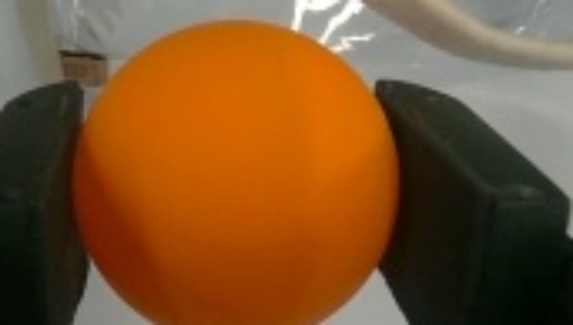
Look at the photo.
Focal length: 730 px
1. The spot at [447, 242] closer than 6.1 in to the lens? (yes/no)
yes
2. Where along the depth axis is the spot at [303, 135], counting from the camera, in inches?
3.6 in
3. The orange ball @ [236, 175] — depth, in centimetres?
8.7 cm
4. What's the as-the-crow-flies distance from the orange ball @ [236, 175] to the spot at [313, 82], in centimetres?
1.7 cm
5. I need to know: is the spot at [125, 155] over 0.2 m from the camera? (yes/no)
no
